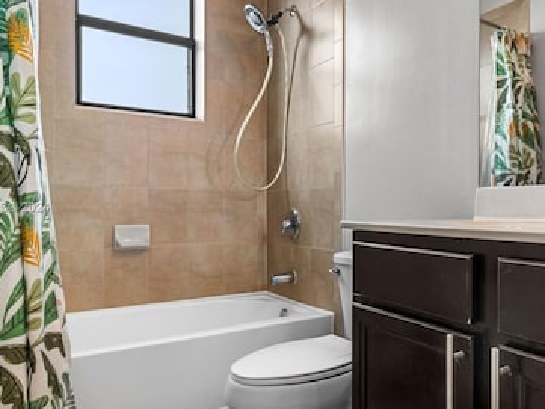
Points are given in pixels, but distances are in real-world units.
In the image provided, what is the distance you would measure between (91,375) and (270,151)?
1493 mm

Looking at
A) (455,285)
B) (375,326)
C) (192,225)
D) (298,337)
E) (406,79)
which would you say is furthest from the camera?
(192,225)

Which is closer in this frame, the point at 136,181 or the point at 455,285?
the point at 455,285

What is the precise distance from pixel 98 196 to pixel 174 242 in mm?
422

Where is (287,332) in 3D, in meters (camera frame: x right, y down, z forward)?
(0.08, 0.58, 2.09)

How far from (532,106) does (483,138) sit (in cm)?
18

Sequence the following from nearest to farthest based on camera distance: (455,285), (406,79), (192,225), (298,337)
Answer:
1. (455,285)
2. (406,79)
3. (298,337)
4. (192,225)

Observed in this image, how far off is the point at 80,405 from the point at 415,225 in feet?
4.60

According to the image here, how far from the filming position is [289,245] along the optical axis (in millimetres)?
2521

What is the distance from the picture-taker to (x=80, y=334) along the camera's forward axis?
7.35ft

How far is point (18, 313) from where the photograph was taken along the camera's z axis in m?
1.39

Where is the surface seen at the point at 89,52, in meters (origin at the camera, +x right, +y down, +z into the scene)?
(-0.90, -0.77, 2.48)

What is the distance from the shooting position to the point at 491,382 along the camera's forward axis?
0.79 meters

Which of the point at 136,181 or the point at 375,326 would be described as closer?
the point at 375,326

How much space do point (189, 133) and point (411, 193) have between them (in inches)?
52.8

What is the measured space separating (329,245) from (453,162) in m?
0.82

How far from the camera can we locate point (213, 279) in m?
2.60

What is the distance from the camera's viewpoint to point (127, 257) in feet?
7.93

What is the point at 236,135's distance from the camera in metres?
2.70

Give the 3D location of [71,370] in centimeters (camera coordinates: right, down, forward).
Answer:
(-69, 59, 174)

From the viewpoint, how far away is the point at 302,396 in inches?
56.1

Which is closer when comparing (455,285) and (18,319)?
(455,285)

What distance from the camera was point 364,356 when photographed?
1138mm
